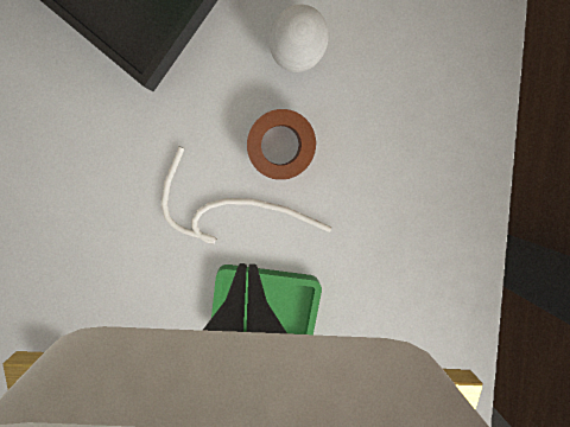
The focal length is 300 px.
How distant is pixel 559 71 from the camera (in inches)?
20.70

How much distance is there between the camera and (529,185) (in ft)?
1.976

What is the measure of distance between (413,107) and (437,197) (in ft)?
0.266

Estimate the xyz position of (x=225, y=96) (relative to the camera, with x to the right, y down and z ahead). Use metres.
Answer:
(-0.051, -0.097, 0.244)

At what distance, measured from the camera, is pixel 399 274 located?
0.966ft

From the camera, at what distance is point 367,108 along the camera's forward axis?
25.8 centimetres

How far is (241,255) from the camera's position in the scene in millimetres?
276

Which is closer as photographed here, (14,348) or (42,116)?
(42,116)

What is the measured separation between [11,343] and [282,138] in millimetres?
341

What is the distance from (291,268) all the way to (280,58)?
0.177 meters

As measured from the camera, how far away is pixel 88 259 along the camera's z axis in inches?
10.36

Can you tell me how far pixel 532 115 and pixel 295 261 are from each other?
1.835ft

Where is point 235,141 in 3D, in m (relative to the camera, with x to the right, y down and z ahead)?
(-0.044, -0.062, 0.253)

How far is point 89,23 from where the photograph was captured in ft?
0.717

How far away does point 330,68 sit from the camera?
248 mm

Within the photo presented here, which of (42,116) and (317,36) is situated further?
(42,116)

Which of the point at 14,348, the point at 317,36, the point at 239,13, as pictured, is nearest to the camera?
the point at 317,36
